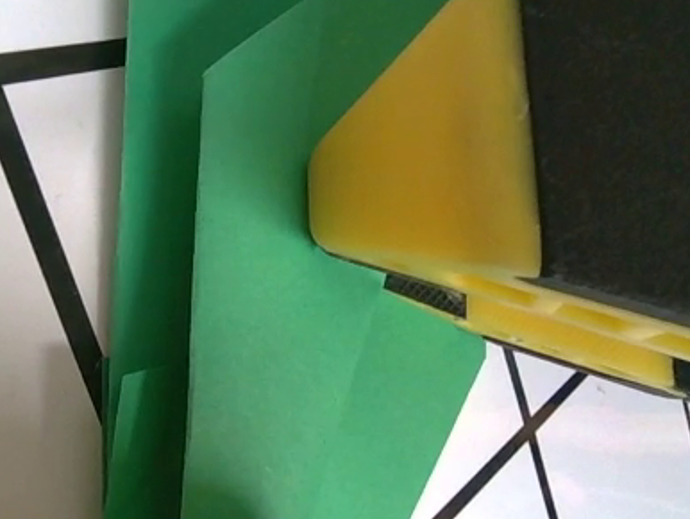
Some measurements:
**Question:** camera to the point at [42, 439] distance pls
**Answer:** Close to 8.6 centimeters.

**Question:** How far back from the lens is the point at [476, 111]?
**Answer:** 7.6 centimeters, roughly.

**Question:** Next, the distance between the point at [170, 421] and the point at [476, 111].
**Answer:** I get 5.8 centimeters.

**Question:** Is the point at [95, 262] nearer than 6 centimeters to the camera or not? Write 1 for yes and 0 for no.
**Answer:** 0

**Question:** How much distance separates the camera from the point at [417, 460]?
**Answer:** Roughly 13.4 centimeters.

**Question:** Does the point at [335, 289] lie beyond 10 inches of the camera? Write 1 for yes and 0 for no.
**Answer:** 0

